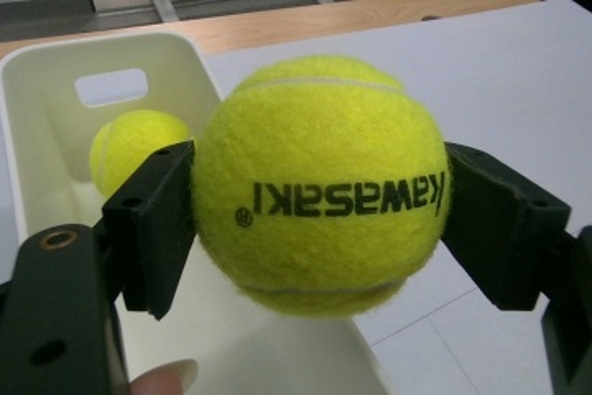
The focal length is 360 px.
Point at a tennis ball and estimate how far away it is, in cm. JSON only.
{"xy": [319, 171], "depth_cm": 6.2}
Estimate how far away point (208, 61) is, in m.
0.350
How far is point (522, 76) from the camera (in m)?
0.413
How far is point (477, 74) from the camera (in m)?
0.403
